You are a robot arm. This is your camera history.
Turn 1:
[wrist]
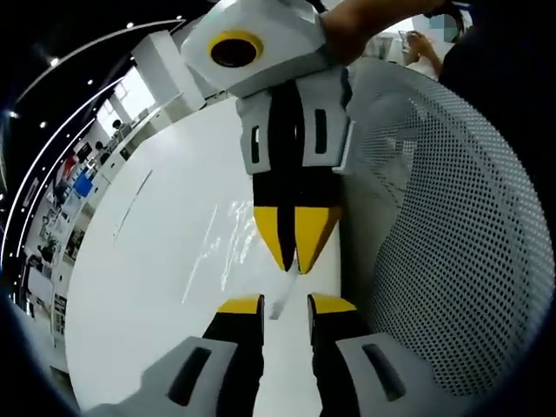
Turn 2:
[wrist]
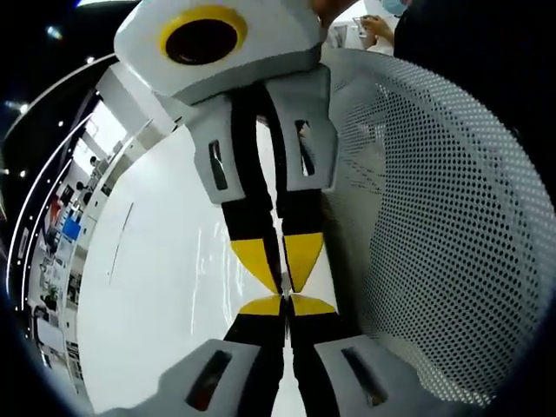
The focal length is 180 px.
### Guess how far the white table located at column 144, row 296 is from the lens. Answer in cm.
24.2 cm.

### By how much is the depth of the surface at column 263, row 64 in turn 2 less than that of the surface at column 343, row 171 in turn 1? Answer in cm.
4.1 cm.

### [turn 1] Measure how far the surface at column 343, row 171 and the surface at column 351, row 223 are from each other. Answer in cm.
13.4 cm.

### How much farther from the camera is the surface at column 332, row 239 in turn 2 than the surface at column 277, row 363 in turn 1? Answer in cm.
6.5 cm.

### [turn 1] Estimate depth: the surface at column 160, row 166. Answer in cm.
50.5 cm.

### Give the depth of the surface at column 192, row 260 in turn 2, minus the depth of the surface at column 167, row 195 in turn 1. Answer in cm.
-12.4 cm.

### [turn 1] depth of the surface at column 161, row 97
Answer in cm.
300.7 cm.

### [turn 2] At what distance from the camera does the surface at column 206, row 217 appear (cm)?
28.8 cm.

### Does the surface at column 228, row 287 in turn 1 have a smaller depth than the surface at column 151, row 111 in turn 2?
Yes.

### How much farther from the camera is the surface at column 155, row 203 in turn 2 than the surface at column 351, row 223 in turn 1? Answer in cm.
18.1 cm.

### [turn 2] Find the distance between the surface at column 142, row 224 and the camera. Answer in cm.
37.3 cm.

